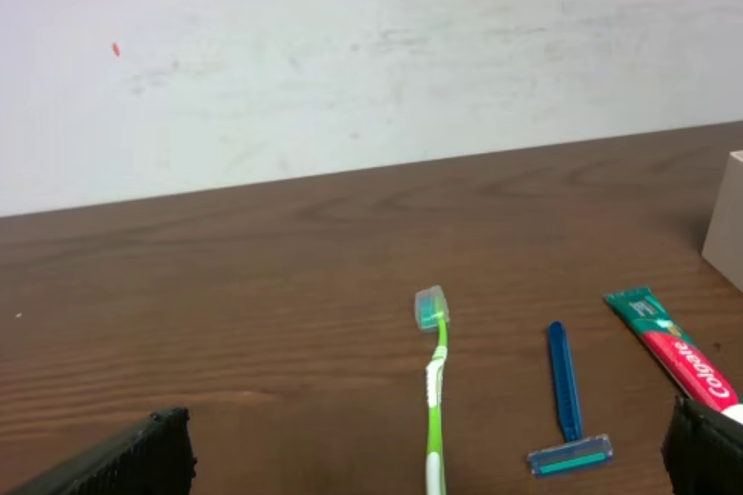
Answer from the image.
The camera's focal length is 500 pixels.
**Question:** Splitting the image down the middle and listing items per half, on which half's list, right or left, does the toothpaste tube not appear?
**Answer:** left

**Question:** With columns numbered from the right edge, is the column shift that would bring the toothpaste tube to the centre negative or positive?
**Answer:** positive

